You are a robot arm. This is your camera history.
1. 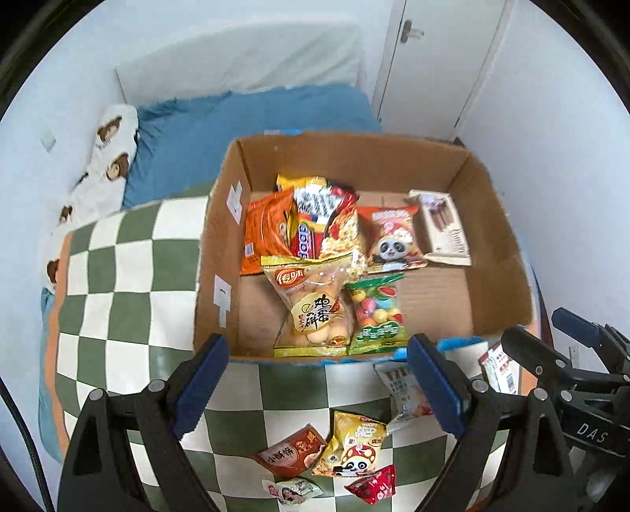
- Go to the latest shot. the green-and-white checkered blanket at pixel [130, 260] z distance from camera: 10.8 inches
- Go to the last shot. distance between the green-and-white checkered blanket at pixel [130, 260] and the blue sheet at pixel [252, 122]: 37.7 inches
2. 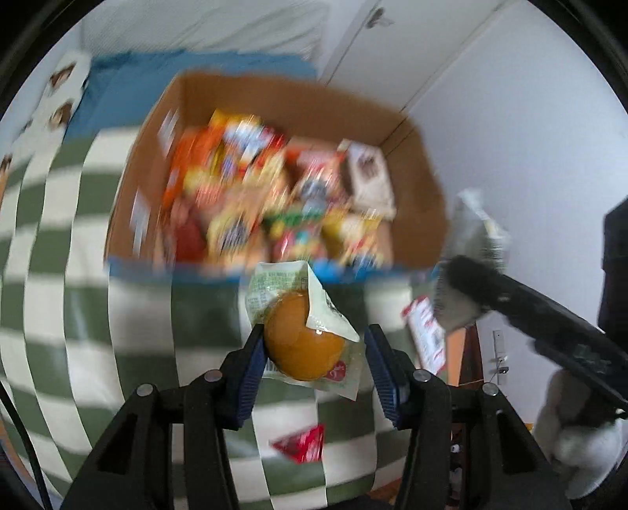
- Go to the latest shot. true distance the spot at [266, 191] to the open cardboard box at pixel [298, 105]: 5.2 inches
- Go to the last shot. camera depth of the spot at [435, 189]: 10.3 inches
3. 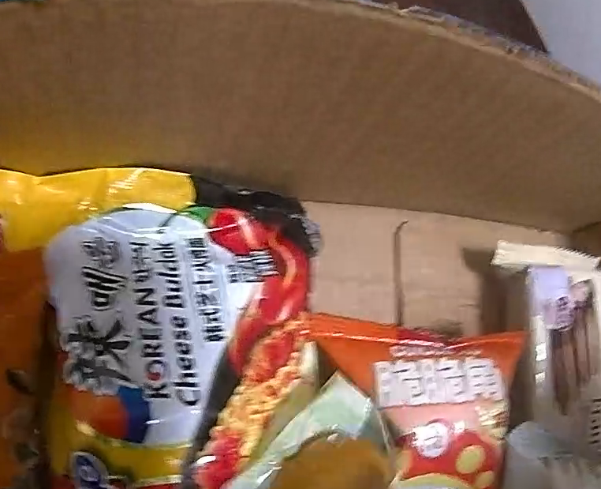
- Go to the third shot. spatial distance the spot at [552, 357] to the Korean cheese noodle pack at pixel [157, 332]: 6.1 inches
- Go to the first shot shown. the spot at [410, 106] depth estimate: 56.9 inches
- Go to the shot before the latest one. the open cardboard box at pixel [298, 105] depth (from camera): 10.5 inches
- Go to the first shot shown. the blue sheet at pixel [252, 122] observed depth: 37.6 inches
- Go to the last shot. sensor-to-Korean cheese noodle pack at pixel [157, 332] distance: 5.2 inches
